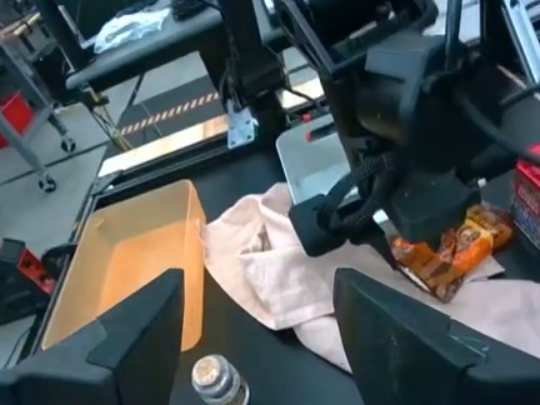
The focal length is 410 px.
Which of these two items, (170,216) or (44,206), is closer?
(170,216)

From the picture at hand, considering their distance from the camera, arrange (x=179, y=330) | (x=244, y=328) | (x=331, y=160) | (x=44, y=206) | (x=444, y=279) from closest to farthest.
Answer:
(x=179, y=330) < (x=444, y=279) < (x=244, y=328) < (x=331, y=160) < (x=44, y=206)

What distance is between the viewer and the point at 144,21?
1.055 meters

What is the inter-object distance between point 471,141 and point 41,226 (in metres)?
2.922

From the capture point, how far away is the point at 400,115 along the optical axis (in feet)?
0.767

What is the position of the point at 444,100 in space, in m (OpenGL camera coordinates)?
(0.095, 0.056, -0.235)

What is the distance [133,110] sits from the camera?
132.89 inches

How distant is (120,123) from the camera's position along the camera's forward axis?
3.274 m

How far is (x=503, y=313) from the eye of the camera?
14.65 inches

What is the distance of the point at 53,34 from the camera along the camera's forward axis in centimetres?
96.5

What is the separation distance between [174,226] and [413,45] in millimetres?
483

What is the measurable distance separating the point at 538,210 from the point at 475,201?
0.148 m

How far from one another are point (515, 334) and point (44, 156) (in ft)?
12.411

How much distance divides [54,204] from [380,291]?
315.5cm

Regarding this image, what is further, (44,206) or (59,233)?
(44,206)

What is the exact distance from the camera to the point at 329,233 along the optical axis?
1.146 feet

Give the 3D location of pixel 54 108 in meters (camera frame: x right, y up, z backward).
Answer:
(-2.035, 0.893, -3.627)

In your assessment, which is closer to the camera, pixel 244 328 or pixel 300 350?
pixel 300 350

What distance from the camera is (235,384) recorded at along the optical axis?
0.377 metres

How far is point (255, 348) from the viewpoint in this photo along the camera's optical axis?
0.437 meters

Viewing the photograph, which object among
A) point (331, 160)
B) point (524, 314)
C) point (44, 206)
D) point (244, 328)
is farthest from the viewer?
point (44, 206)

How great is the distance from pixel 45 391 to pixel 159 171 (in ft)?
2.499

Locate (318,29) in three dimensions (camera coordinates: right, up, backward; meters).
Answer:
(0.031, 0.115, -0.276)
